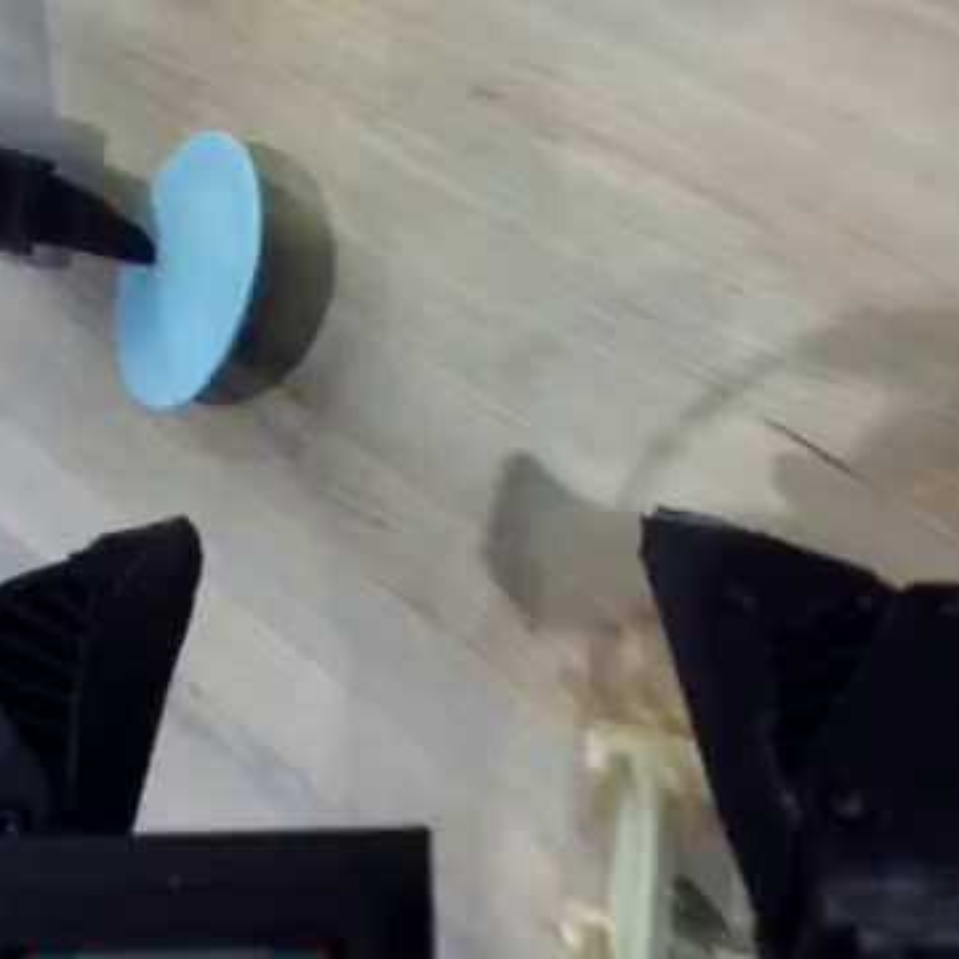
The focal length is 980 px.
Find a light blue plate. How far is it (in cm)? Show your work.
Position in the image: (179, 310)
Endpoints: (146, 403), (234, 140)
Span in pixels = sqrt((234 - 146)^2 + (403 - 140)^2) = 277 px
Physical span ≈ 11.2 cm
Depth = focal length * physical span / span in pixels = 980 * 11.2 / 277 = 39.6 cm
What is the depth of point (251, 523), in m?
0.43
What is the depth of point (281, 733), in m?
0.43
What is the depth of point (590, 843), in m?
0.38
